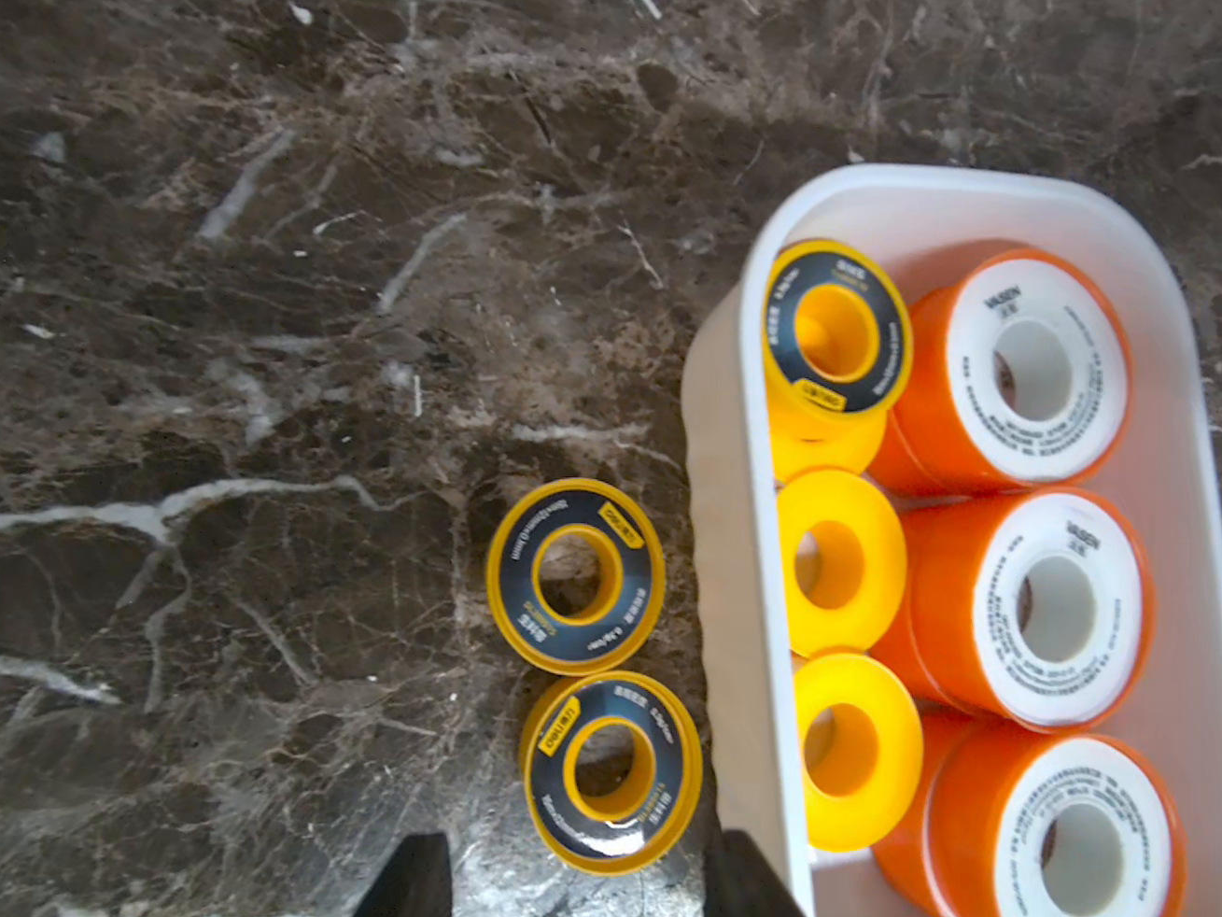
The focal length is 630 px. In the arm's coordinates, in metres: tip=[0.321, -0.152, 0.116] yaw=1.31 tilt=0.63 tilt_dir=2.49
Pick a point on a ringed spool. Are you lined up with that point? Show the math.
Ringed spool: at (783, 335)
Going straight down, the gripper lands at: (484, 714)
Offset right in the image ≈ 0.082 m
Offset up in the image ≈ 0.107 m
Image right, in the arm's axes = (cos(yaw), sin(yaw)) = (cos(1.31), sin(1.31)) = (0.258, 0.966)
Image up, in the arm's axes = (-sin(yaw), cos(yaw)) = (-0.966, 0.258)
Move = offset right × image right + offset up × image up = 0.082 × (0.258, 0.966) + 0.107 × (-0.966, 0.258) = (-0.082, 0.107) m
Goal = tip + move = (0.321, -0.152) + (-0.082, 0.107) = (0.239, -0.045) m
Distance to move = √((-0.082)² + 0.107²) = 0.135 m
Lined up (within 0.02 m)? 0.135 ≥ 0.02, so no
